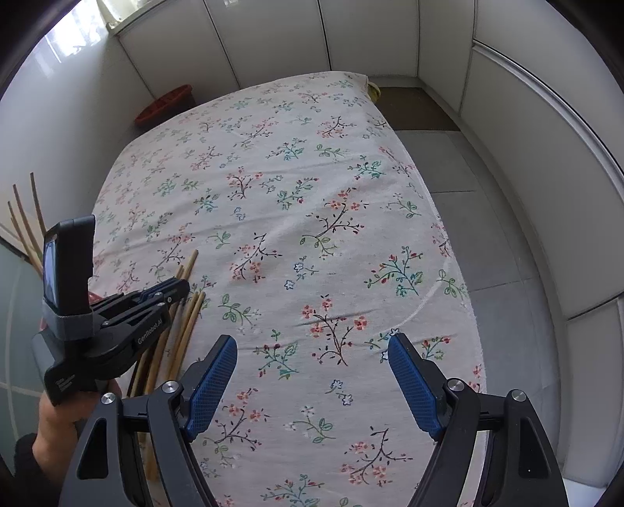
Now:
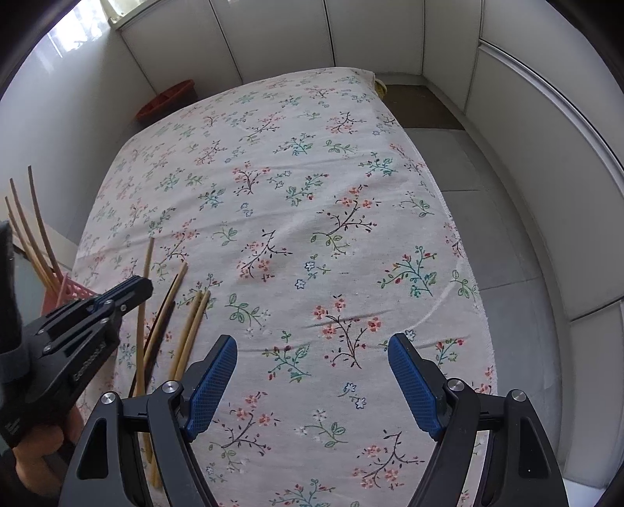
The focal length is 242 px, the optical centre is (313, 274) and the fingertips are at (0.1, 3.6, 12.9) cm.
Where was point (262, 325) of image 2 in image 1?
[253, 324]
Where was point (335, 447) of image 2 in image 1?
[324, 443]
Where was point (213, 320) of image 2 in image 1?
[207, 320]
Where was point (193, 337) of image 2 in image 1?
[188, 336]
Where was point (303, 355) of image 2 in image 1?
[291, 353]
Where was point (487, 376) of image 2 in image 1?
[475, 374]
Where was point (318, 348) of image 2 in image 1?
[306, 346]
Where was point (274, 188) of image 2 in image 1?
[266, 192]
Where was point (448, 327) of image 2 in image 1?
[434, 325]
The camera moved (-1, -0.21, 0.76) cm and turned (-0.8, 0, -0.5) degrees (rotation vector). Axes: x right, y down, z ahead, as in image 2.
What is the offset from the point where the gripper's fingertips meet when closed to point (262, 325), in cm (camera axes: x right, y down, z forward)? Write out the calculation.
Same point in image 1: (253, 324)
Lens distortion: small
With the camera's turn undone = (253, 324) rotated by (0.8, 0, 0.5) degrees = (253, 320)
Disparity in x = 253 - 262 = -9 px, too small to triangulate
Estimated depth ≈ 19.7 cm
Right of the camera ≈ -4.3 cm
Down from the camera ≈ 4.3 cm
From the fingertips = (right, down, depth) - fingertips = (-4.3, 4.3, 19.7) - (0.1, 3.6, 12.9) = (-4.4, 0.7, 6.8) cm
Between the fingers? no
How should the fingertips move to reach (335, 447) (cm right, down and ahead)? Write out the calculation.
Same point in image 1: (324, 443)
Lens distortion: too large to triangulate
Estimated depth ≈ 14.9 cm
Right of the camera ≈ 1.7 cm
Down from the camera ≈ 13.2 cm
From the fingertips = (right, down, depth) - fingertips = (1.7, 13.2, 14.9) - (0.1, 3.6, 12.9) = (1.6, 9.6, 2.0) cm
Between the fingers? no
